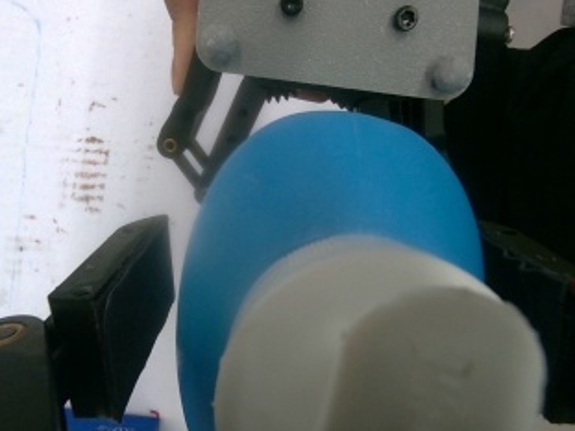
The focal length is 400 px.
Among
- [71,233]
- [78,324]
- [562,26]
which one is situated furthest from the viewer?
[562,26]

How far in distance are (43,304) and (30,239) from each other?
64 millimetres

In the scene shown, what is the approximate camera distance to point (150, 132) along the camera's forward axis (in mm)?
381

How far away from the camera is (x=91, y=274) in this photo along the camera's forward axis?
2.92 inches

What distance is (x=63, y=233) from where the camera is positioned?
0.38 metres

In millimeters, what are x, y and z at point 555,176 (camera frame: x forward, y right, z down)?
(420, 275, -40)

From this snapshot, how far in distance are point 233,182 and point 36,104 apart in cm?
37.1

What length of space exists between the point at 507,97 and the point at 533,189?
0.12 metres

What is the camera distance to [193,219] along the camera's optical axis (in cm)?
39.0

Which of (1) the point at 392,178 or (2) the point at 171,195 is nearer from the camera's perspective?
(1) the point at 392,178

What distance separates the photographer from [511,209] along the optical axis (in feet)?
1.50

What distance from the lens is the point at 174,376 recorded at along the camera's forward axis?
0.39 metres

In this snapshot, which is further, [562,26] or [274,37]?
[562,26]

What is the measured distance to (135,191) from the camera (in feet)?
1.25

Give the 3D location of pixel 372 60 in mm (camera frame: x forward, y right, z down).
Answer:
(87, 18, -34)

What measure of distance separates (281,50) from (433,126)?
7.2 centimetres

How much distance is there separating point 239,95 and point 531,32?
1.18 meters

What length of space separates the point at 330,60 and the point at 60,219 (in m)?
0.37

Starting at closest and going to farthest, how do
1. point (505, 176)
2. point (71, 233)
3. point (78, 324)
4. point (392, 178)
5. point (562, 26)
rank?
point (78, 324)
point (392, 178)
point (71, 233)
point (505, 176)
point (562, 26)

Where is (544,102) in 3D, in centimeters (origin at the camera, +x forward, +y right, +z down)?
(44.6, 28.0, -12.4)

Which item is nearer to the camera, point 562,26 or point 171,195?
point 171,195

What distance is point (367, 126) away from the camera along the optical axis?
0.307 feet

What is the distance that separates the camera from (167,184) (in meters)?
0.38
